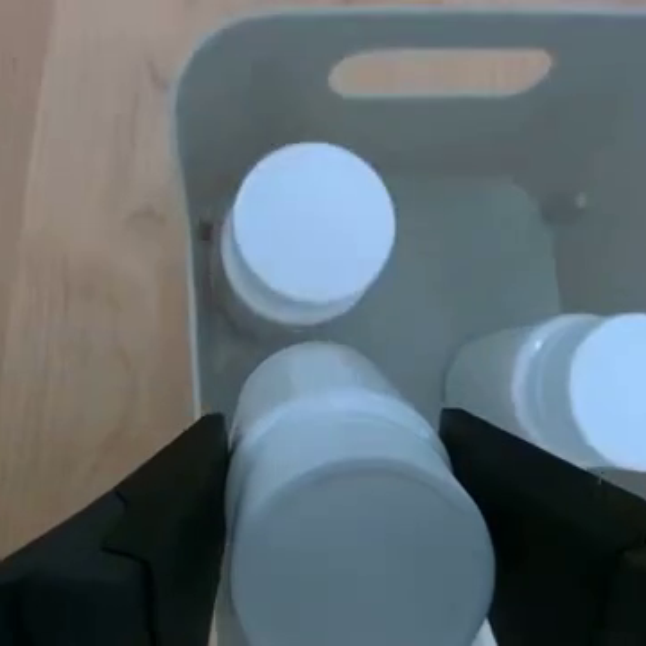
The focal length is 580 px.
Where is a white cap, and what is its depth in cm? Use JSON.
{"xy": [309, 232], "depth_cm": 12.9}
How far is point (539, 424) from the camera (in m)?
0.138
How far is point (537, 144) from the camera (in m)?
0.201
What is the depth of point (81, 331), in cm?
19.1
